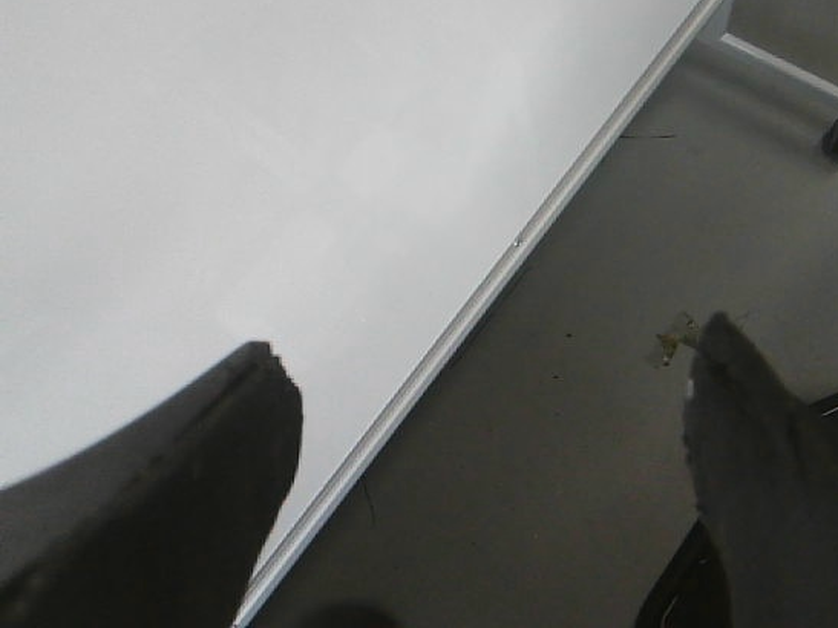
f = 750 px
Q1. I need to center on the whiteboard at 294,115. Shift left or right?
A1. left

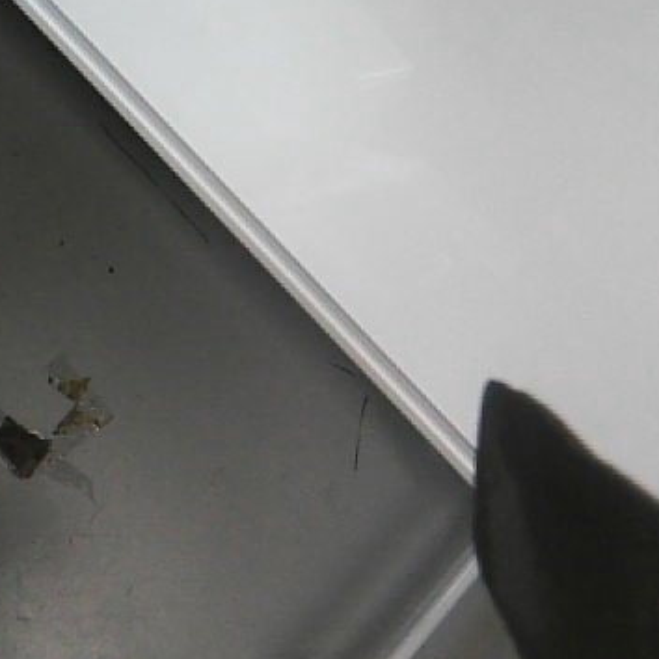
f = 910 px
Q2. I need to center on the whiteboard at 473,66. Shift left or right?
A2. right

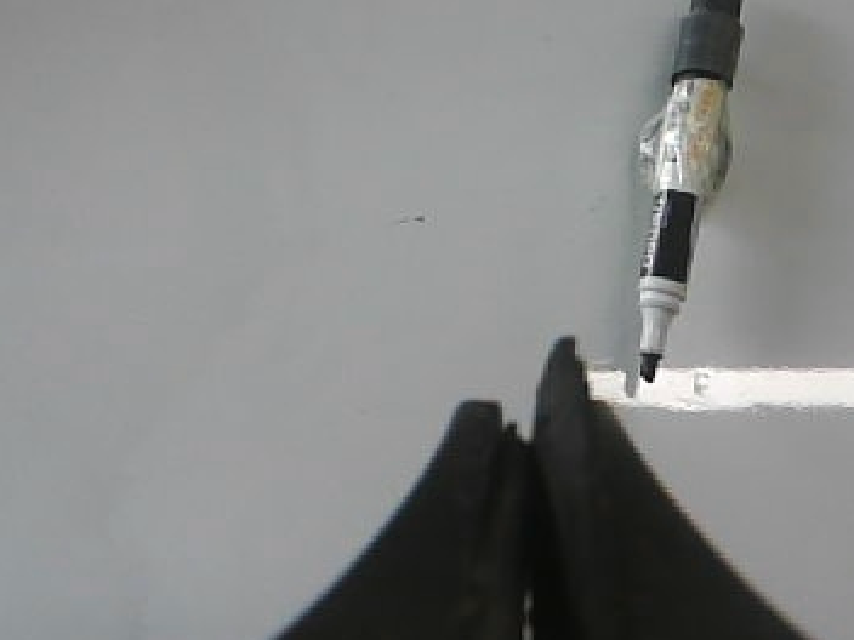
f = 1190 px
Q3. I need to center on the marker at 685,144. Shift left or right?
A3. right

